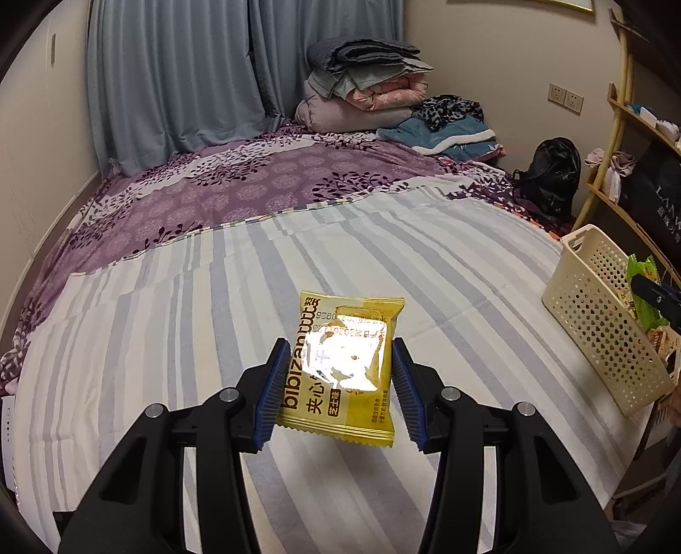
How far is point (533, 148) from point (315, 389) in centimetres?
134.1

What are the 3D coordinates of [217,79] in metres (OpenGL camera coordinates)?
(-0.602, 0.999, -0.921)

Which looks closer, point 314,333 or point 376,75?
point 314,333

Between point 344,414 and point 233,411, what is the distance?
0.05 meters

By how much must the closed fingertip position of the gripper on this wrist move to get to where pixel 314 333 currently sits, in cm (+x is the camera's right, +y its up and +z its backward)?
(-1.0, 1.0, 1.1)

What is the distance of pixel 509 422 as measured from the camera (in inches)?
2.35

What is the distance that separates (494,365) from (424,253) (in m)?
0.21

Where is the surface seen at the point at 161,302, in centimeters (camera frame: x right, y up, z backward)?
(-27.5, -3.6, -34.2)

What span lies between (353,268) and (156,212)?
2.301 ft

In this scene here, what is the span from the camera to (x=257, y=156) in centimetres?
97.6

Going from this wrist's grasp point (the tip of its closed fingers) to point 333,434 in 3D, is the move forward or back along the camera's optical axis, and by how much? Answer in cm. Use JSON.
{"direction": "back", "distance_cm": 3.7}

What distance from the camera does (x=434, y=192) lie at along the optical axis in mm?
732

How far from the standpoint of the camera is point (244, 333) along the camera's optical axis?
29.4 cm

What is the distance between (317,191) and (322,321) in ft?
2.19

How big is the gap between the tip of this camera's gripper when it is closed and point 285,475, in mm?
150

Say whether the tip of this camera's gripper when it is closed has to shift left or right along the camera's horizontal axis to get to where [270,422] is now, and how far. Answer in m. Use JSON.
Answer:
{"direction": "left", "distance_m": 0.022}

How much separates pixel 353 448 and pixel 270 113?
147.8cm

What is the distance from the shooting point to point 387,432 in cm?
9.3

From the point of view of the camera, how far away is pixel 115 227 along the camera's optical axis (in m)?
0.63

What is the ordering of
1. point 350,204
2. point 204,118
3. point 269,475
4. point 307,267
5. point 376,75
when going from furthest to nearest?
point 204,118
point 376,75
point 350,204
point 307,267
point 269,475

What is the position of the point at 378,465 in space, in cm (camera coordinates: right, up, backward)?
(3.5, -16.1, -18.4)

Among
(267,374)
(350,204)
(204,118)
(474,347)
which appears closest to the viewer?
(267,374)

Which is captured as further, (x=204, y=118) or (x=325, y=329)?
(x=204, y=118)

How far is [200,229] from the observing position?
59.0 centimetres

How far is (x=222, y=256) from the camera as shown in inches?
19.21

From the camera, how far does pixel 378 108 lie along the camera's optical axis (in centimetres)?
109.8

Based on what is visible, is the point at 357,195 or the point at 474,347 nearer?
the point at 474,347
